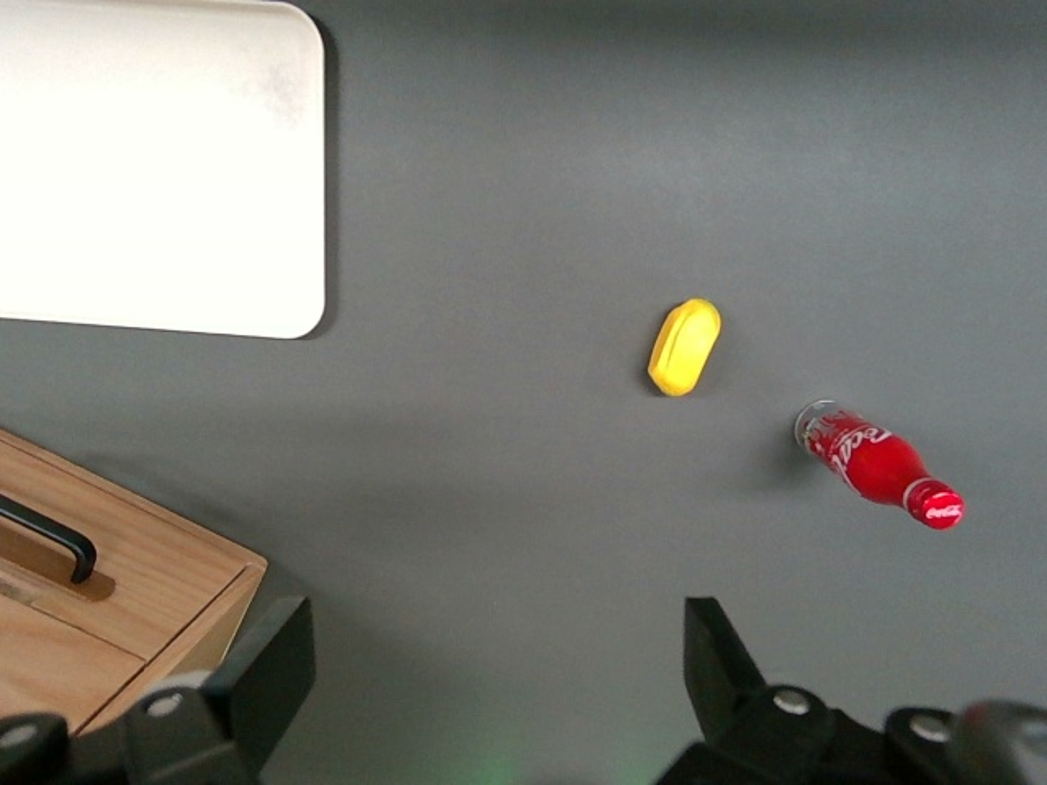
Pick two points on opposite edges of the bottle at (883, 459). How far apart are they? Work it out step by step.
Real size ≈ 4.8 cm
Opposite edges: (862, 494), (898, 437)
Size in the image = sqrt((898 - 862)^2 + (494 - 437)^2) = 67 px
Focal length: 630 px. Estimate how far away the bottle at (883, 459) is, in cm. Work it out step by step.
Depth = focal length * real size / size in the image = 630 * 4.8 / 67 = 45.1 cm
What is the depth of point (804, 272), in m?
0.533
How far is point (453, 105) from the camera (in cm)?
50.8
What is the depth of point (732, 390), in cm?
55.7
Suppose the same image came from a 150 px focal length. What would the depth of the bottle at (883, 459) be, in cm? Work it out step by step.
Depth = focal length * real size / size in the image = 150 * 4.8 / 67 = 10.7 cm
